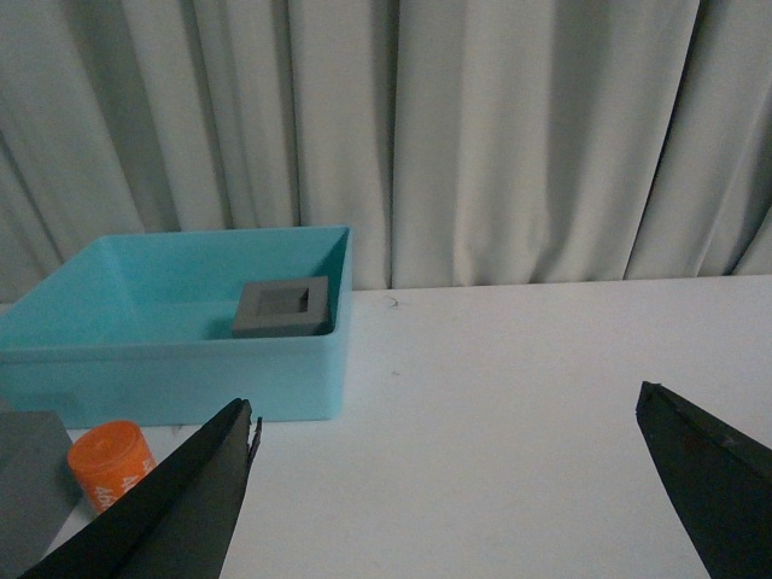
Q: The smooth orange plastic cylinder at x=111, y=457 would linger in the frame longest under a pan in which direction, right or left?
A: left
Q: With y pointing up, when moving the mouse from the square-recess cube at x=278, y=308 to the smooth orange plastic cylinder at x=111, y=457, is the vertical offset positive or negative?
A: negative
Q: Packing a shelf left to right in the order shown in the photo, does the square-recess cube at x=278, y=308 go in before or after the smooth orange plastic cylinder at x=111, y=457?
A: after
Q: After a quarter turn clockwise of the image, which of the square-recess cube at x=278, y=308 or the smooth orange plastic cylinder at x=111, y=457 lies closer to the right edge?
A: the square-recess cube
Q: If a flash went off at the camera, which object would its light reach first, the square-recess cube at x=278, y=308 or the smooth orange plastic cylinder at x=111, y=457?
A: the smooth orange plastic cylinder
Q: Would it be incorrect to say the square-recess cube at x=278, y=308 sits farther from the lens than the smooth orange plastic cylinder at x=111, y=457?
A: no
